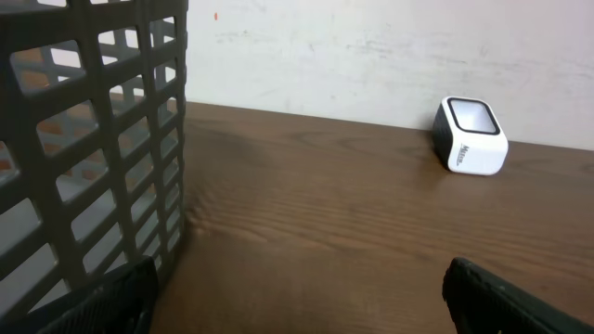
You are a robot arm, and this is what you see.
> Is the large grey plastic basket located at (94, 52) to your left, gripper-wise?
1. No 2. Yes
2
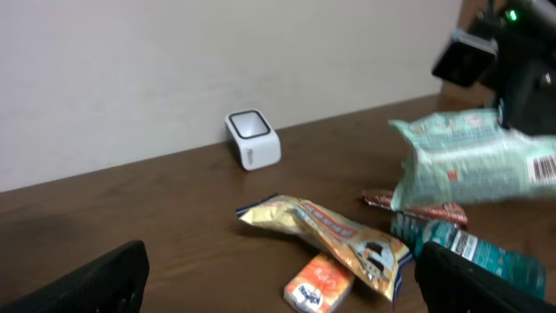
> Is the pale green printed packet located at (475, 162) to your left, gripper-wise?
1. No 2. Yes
1
